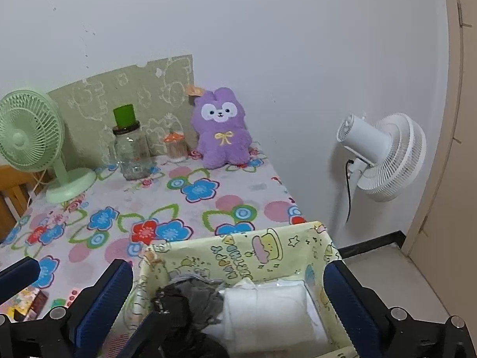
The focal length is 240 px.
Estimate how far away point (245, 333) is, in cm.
20.1
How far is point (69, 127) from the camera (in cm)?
60.5
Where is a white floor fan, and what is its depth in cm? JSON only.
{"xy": [389, 149], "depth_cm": 56.3}
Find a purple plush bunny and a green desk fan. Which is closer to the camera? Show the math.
Purple plush bunny: pixel (217, 114), depth ≈ 57.1 cm
Green desk fan: pixel (28, 126), depth ≈ 37.7 cm
Compare the depths: 37.7 < 57.1
Closer to the camera: green desk fan
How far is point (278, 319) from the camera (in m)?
0.202
